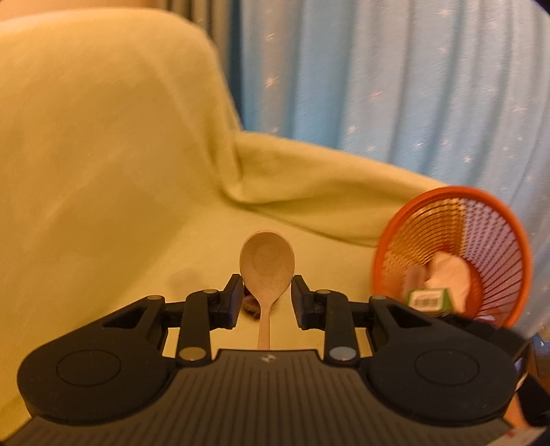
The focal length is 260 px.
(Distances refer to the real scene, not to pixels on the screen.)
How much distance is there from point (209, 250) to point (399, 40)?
22.79 inches

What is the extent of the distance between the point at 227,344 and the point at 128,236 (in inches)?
8.39

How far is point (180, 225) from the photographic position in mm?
480

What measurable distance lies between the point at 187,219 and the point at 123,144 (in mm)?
232

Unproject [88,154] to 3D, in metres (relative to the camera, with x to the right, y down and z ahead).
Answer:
(-0.210, -0.072, 0.239)

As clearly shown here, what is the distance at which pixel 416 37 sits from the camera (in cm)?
36.9

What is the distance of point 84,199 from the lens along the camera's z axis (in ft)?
0.808

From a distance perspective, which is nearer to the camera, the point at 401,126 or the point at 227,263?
the point at 227,263

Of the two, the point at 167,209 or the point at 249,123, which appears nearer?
the point at 167,209

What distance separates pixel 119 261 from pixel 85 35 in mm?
320

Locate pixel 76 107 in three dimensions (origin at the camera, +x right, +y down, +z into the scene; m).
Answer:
(-0.211, -0.120, 0.202)

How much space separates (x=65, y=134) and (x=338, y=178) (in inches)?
17.25

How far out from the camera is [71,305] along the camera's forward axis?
0.243 metres

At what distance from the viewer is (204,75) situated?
396 millimetres

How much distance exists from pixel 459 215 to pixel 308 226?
30.9 centimetres

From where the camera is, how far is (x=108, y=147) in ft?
0.866

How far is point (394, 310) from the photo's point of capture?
81 millimetres

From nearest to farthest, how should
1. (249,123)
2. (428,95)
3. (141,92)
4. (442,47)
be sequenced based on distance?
(141,92) → (442,47) → (428,95) → (249,123)

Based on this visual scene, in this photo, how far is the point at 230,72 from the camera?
1.825ft

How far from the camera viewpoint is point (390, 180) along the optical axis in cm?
43.1

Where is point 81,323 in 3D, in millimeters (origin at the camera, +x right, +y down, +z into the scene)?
(-260, 149, 262)

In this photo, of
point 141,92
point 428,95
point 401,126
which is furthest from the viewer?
point 401,126

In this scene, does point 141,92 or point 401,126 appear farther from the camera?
point 401,126
